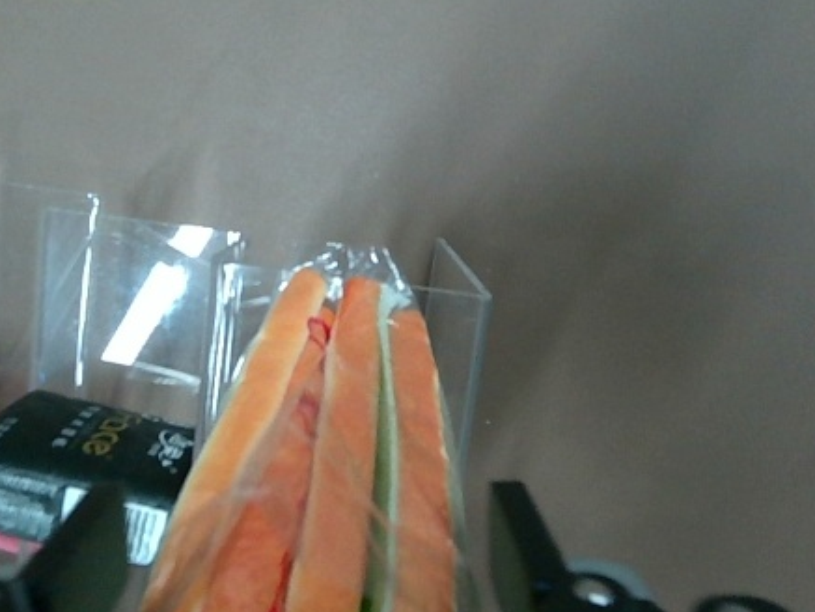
fingertips → the sandwich seen at (332, 512) (inches) ... 1
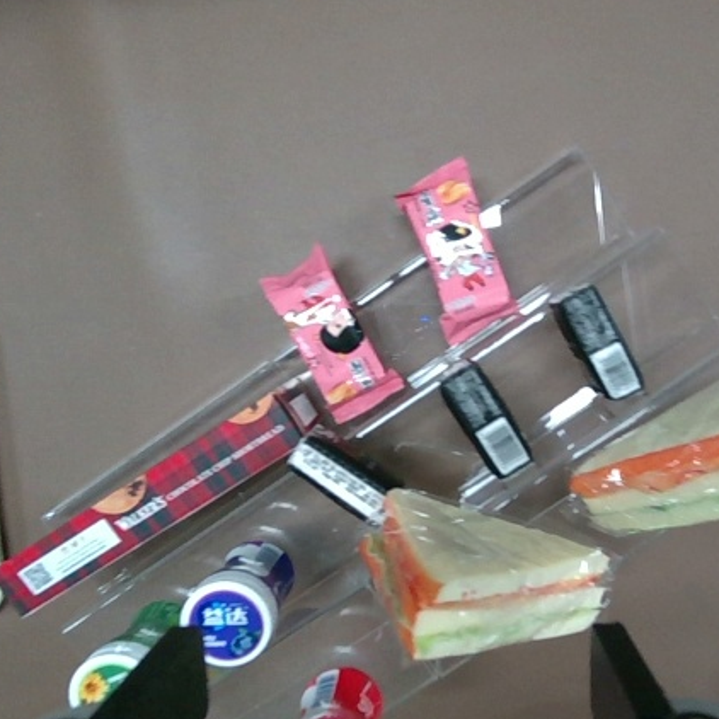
fingertips → the shorter orange-and-yellow wrapped sandwich seen at (484, 571) (inches) ... 7
